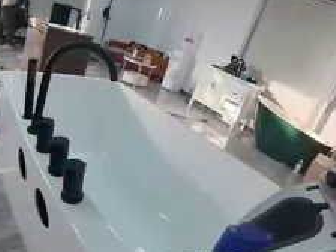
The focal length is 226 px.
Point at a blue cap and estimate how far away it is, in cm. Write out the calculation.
Location: (245, 242)
Edge pixels: (218, 240), (275, 240)
Apparent span = 275 - 218 = 57 px
Real span: about 5.6 cm
Depth = focal length * real span / apparent span = 226 * 5.6 / 57 = 22.2 cm
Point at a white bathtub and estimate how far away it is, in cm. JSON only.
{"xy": [152, 194], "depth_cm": 120.9}
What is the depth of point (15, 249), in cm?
76.1
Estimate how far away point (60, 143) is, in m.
0.46
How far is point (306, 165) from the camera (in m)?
2.89
